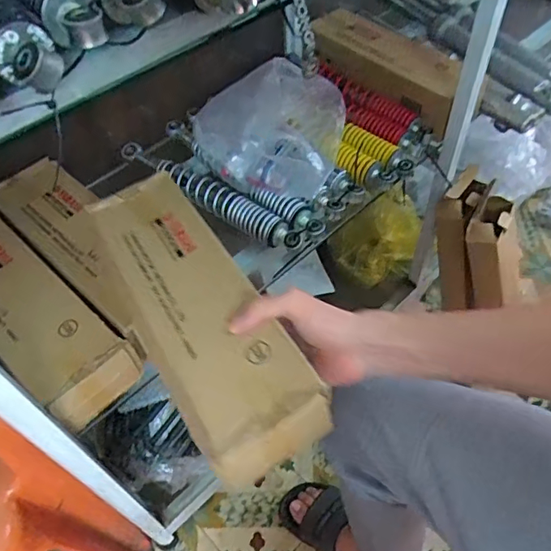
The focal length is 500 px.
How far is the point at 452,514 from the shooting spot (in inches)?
17.29

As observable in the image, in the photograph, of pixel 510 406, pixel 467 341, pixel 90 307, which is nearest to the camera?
pixel 467 341

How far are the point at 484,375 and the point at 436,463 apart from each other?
10.6 centimetres

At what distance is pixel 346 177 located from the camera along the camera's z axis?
734mm

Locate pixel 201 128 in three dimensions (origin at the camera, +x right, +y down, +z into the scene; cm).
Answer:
(-10.3, -20.4, 69.9)

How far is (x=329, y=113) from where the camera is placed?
745mm

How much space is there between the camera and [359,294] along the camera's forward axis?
1081 millimetres

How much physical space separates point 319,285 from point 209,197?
15.89 inches

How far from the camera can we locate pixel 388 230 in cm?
111.5

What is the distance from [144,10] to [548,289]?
1.13 m

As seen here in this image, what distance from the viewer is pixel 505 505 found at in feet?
1.42

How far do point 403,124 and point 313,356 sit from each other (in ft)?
1.60

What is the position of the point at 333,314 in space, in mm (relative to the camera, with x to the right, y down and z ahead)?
(53, 35, 451)

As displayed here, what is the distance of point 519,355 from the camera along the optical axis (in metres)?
0.41

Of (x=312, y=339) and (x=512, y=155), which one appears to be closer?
(x=312, y=339)

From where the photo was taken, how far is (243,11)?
1.225 feet

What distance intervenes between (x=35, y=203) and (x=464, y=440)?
1.939ft

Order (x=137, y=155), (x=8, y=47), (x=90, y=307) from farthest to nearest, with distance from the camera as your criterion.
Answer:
(x=137, y=155), (x=90, y=307), (x=8, y=47)

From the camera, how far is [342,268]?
1080 millimetres

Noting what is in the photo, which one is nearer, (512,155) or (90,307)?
(90,307)

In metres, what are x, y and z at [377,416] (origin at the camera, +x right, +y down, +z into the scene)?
(0.103, 0.143, 0.507)

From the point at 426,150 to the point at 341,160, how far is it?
0.476 feet

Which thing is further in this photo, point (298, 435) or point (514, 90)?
point (514, 90)
